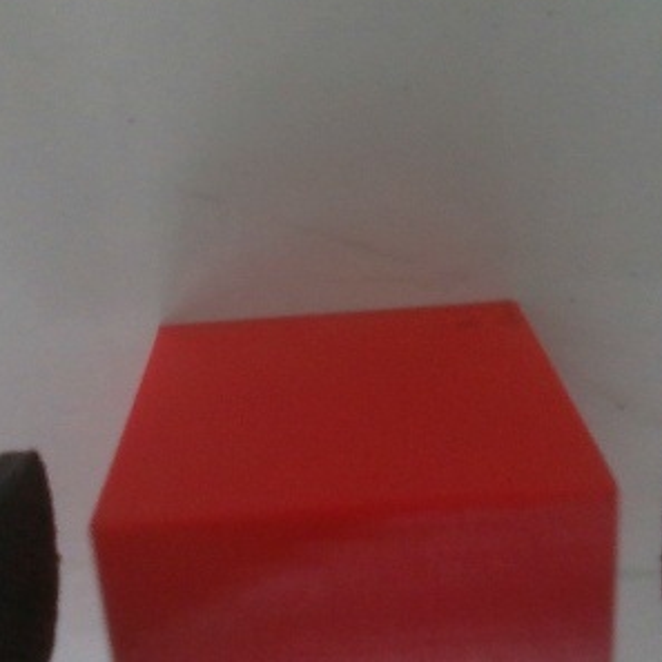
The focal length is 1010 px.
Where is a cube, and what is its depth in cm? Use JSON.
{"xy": [355, 473], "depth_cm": 10.5}
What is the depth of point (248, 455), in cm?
10.9
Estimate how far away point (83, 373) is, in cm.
14.4
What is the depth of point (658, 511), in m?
0.157
